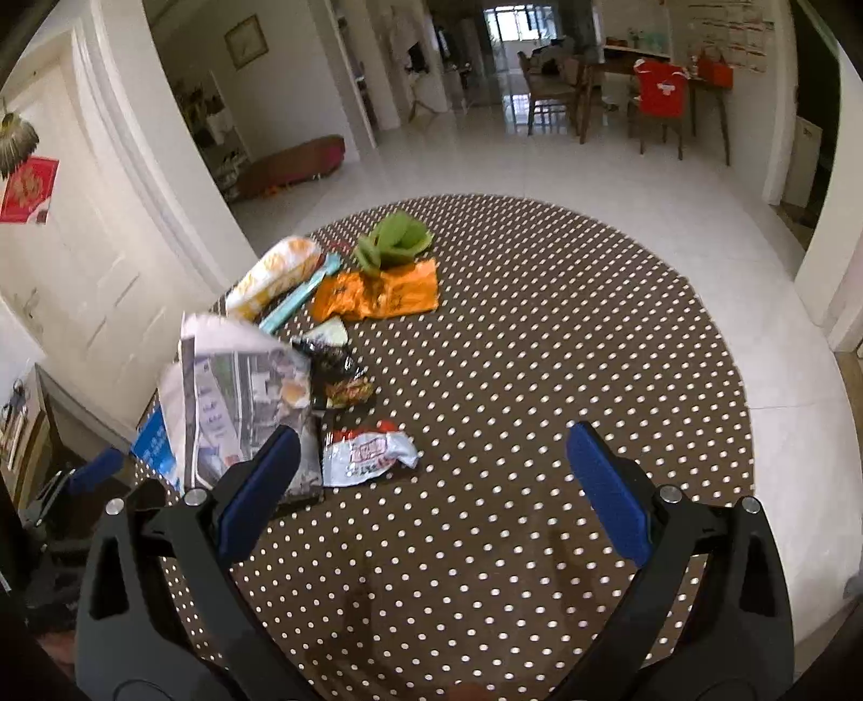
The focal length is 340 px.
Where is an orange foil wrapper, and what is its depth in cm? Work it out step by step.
Location: (403, 290)
Opposite edges: (312, 303), (437, 284)
Apparent size = sqrt((437 - 312)^2 + (303 - 284)^2) = 126 px
Physical size ≈ 11.6 cm
Distance from the camera = focal length * physical size / apparent size = 340 * 11.6 / 126 = 31.3 cm
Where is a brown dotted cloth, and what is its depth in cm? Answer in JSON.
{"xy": [474, 565], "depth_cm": 14.4}
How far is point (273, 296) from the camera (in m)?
0.325
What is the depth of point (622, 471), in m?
0.077
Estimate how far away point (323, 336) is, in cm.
28.0
